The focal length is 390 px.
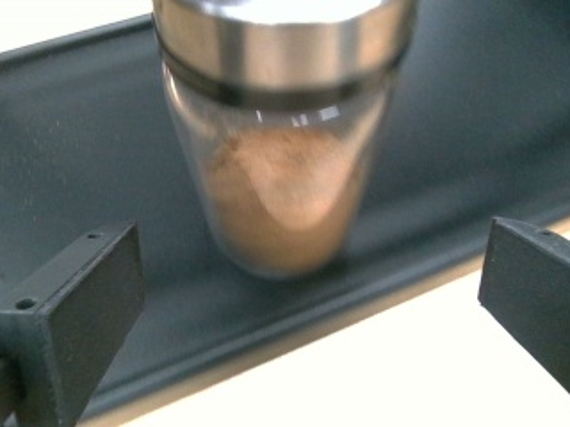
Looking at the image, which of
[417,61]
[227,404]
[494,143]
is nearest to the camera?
[227,404]

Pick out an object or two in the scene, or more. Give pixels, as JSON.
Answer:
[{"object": "jar", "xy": [285, 178]}]

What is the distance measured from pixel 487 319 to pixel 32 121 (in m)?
0.229

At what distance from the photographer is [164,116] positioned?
19.5 centimetres

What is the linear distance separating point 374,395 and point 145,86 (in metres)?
0.183

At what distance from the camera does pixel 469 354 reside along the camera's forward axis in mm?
143

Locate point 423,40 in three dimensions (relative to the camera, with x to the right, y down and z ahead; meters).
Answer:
(0.076, -0.096, 0.215)

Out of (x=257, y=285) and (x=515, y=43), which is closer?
(x=257, y=285)

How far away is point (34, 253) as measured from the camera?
0.158m

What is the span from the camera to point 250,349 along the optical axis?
133 millimetres

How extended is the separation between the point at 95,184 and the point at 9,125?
0.064 meters

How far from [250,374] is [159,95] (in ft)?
0.481

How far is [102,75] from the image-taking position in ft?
0.683

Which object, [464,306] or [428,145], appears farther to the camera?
[428,145]

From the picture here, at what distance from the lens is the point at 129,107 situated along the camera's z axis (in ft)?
0.647

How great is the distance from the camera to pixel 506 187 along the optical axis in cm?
17.0

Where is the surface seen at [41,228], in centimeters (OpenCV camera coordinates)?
(-10.6, 0.7, 16.4)

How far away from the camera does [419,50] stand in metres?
0.211
